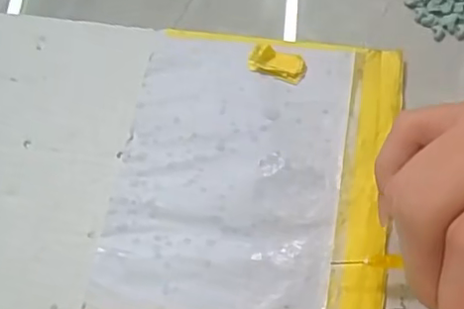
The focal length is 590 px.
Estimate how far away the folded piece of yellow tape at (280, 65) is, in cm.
25.5
